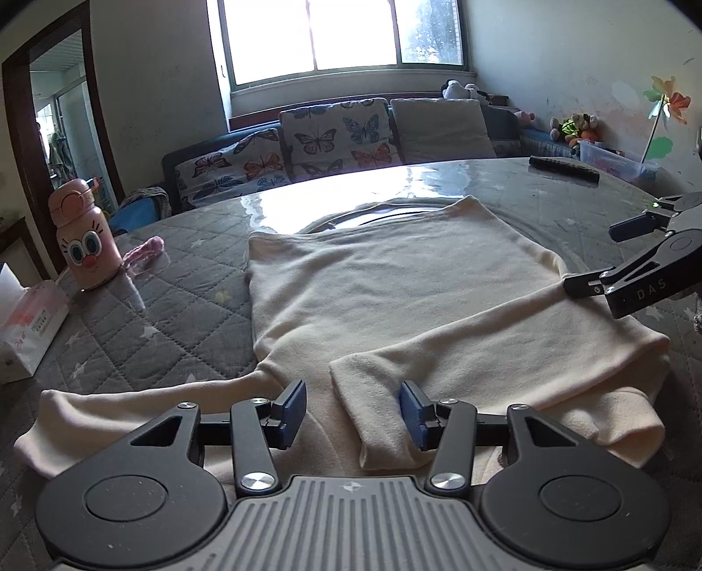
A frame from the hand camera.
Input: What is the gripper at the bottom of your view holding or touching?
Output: The beige garment
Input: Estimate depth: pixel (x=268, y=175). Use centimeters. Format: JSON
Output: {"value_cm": 155.3}
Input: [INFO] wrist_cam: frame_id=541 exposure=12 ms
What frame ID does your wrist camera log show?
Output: The log shows frame ID 541.
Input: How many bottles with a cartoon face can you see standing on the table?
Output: There is one bottle with a cartoon face on the table.
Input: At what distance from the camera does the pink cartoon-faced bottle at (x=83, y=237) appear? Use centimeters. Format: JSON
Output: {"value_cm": 30.6}
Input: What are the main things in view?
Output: Beige garment, table, pink bottle, tissue pack, sofa, cushions, toys, pinwheel, window, grippers
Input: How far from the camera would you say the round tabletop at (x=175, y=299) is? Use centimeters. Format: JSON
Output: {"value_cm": 29.5}
